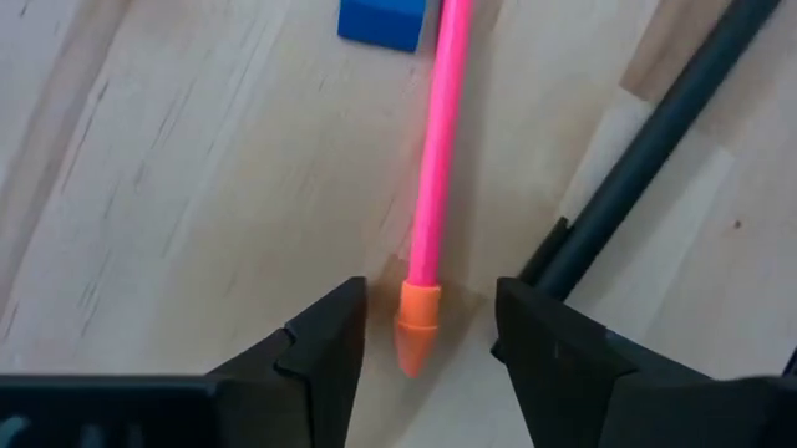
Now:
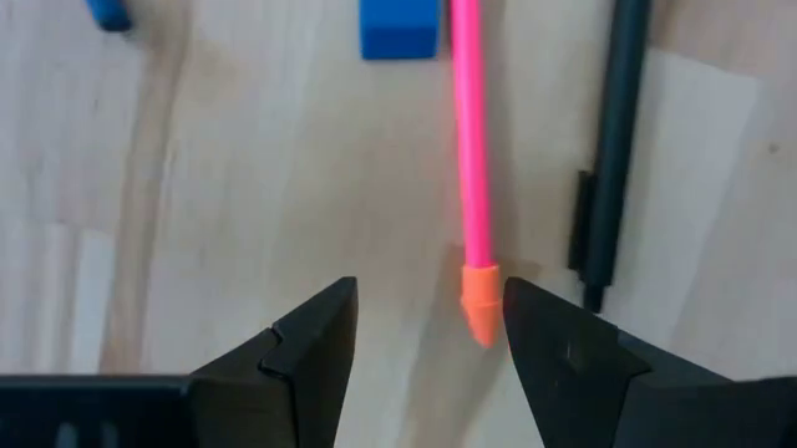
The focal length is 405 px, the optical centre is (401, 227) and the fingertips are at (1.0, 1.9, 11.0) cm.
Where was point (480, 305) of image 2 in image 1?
[415, 328]
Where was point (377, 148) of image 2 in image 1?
[332, 144]
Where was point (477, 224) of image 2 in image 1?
[427, 239]
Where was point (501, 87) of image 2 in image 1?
[478, 101]
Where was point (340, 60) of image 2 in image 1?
[315, 30]
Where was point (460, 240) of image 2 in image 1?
[404, 255]
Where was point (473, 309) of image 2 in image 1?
[407, 331]
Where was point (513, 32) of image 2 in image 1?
[502, 46]
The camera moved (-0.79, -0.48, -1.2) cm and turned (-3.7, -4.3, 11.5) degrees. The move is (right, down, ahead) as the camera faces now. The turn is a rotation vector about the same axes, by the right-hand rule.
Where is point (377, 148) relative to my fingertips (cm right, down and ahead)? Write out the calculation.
Match in image 1: (332, 144)
Lens distortion: small
Corrected for the turn = (332, 144) rotated by (3.7, 4.3, -11.5) degrees = (344, 130)
Disparity in x = 344 − 377 = -33 px
Pixels from centre = 344 − 401 = -57 px
Depth = (focal length × move right − pixels from centre × move ahead) / disparity = (405 × (-0.79) − (-57) × (-1.2)) / (-33) = (-319.95 − 68.4) / (-33) = -388.35 / (-33) = 11.8 cm
Right of the camera = (x − centre x) × depth / focal length = (377 − 401) × 11.8 / 405 = -0.7 cm
Down from the camera = (y − centre y) × depth / focal length = (148 − 227) × 11.8 / 405 = -2.3 cm
Offset = (right, down, depth) − fingertips = (-0.7, -2.3, 11.8) − (1.0, 1.9, 11.0) = (-1.7, -4.2, 0.8) cm
If I closed now, would that point be between the fingertips? no
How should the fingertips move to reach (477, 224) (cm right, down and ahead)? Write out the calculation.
Match in image 1: (427, 239)
Lens distortion: small
Corrected for the turn = (427, 239) rotated by (3.7, 4.3, -11.5) degrees = (457, 204)
Disparity in x = 457 − 477 = -20 px
Pixels from centre = 457 − 401 = 56 px
Depth = (focal length × move right − pixels from centre × move ahead) / disparity = (405 × (-0.79) − 56 × (-1.2)) / (-20) = (-319.95 − (-67.2)) / (-20) = -252.75 / (-20) = 12.6 cm
Right of the camera = (x − centre x) × depth / focal length = (477 − 401) × 12.6 / 405 = 2.4 cm
Down from the camera = (y − centre y) × depth / focal length = (224 − 227) × 12.6 / 405 = -0.1 cm
Offset = (right, down, depth) − fingertips = (2.4, -0.1, 12.6) − (1.0, 1.9, 11.0) = (1.4, -2.0, 1.6) cm
If I closed now, would that point be between the fingertips? no
